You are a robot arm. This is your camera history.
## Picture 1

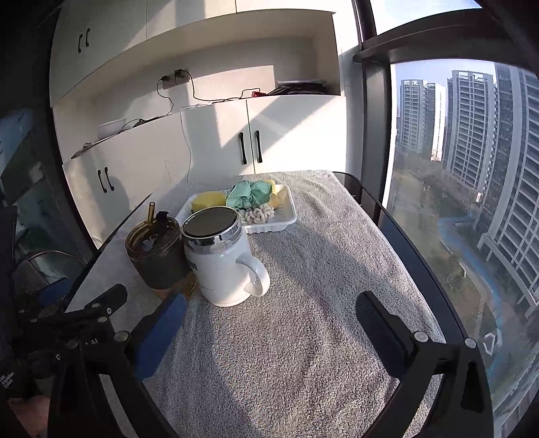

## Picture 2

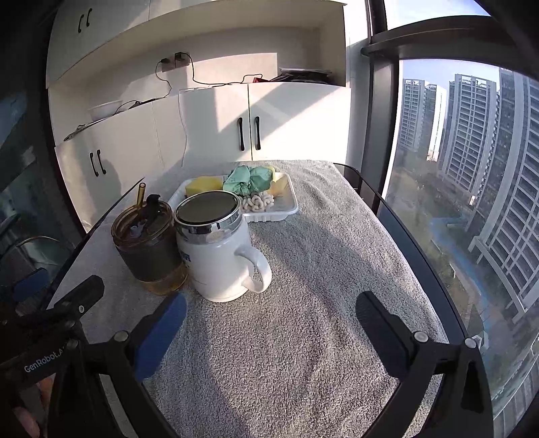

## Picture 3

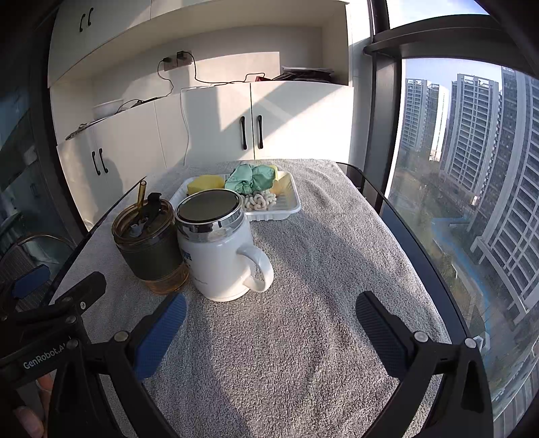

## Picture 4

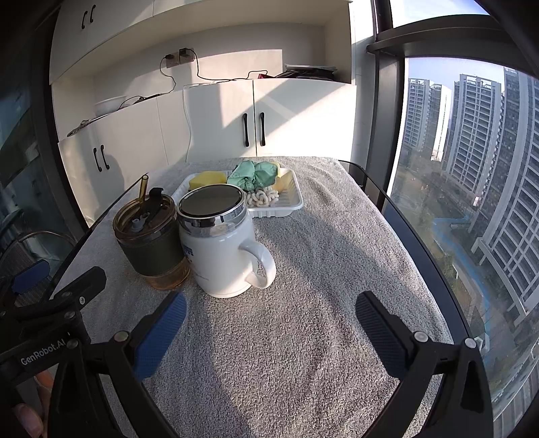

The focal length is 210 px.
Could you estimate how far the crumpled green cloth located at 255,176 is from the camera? 393 mm
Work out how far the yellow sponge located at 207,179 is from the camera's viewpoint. 418 mm
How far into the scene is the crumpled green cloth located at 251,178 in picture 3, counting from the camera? 394 mm
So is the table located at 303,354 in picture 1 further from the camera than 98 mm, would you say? yep
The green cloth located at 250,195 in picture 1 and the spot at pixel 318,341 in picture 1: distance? 316 mm
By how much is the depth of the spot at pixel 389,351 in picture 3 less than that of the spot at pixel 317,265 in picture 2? 238 mm
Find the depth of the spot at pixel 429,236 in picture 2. 715 mm
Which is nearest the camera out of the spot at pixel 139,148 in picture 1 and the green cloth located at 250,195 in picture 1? the green cloth located at 250,195 in picture 1
